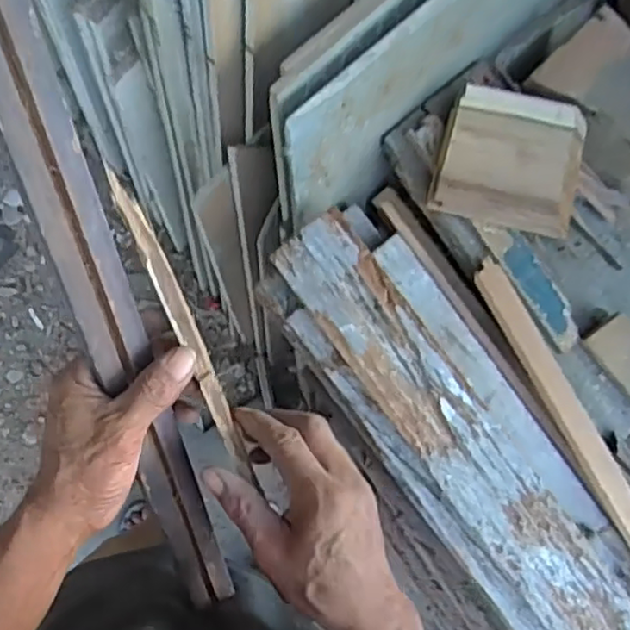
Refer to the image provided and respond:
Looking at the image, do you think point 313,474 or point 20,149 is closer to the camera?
point 20,149

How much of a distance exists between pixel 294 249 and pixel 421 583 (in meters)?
0.64

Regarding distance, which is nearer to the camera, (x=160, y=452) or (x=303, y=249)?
(x=160, y=452)

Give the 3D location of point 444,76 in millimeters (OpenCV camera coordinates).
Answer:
(129, -256, 847)

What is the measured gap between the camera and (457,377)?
763 mm

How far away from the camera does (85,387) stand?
0.37 meters

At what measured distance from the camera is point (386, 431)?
79.0 centimetres

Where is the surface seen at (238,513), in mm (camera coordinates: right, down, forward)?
(-47, 123, 384)

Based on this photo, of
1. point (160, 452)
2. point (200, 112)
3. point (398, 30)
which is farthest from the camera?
point (200, 112)

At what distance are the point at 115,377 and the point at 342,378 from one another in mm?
446

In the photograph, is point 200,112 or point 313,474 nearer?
point 313,474

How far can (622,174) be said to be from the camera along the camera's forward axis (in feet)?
2.93

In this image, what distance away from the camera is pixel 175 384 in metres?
0.38

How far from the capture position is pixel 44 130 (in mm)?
331

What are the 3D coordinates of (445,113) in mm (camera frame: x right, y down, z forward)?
(132, -217, 850)

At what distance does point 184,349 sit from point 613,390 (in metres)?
0.61

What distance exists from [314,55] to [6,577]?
603 mm

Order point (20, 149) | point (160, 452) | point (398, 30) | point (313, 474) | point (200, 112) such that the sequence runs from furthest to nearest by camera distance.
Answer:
point (200, 112), point (398, 30), point (160, 452), point (313, 474), point (20, 149)

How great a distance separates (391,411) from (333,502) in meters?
0.40

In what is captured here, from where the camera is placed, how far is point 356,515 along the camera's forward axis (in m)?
0.38

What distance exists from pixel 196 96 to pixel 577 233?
0.47 meters

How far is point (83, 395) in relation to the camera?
366mm

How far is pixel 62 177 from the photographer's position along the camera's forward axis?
1.114 ft
